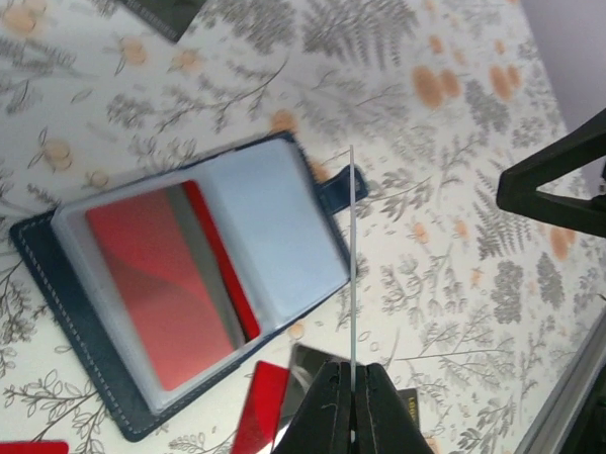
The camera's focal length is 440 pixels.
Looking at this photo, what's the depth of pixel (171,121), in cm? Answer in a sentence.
The z-distance from the camera to pixel (171,121) is 23.8 cm.
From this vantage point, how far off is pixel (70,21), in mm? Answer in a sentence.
The distance between the lens and pixel (70,21) is 219 mm.
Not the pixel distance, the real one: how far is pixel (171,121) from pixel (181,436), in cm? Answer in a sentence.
The distance separating pixel (171,121) and pixel (181,436) is roughly 15.6 cm.
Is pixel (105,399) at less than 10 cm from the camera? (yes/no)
no
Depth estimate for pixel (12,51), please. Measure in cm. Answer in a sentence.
Along the camera's viewing axis, pixel (12,51) is 20.2 cm out.
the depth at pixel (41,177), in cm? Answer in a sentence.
In this image, the depth of pixel (41,177) is roughly 19.9 cm.
